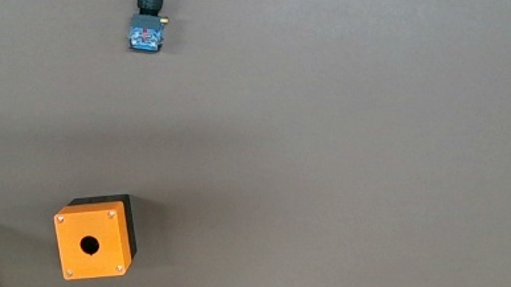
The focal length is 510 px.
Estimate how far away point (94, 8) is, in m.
0.60
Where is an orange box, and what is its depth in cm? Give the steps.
Location: (97, 242)
Edge pixels: (57, 241), (132, 233)
Span in the image = sqrt((132 - 57)**2 + (241 - 233)**2) = 75 px
Actual span ~ 8.3 cm
Depth = focal length * actual span / span in the image = 510 * 8.3 / 75 = 56.4 cm
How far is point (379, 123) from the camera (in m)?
0.61
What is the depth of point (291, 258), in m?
0.63
